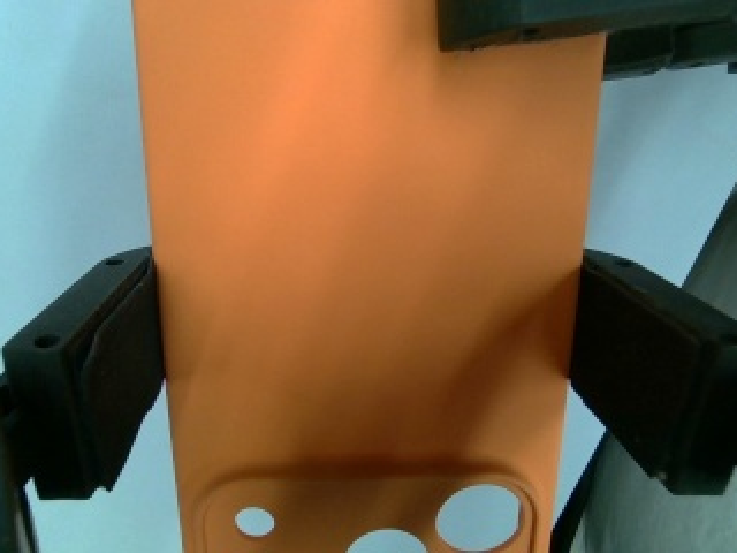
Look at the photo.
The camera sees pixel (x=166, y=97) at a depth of 72 mm.
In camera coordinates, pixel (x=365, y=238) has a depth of 80 mm.
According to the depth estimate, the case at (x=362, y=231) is 79 mm from the camera.
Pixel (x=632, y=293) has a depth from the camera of 78 mm.
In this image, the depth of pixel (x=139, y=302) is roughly 75 mm.
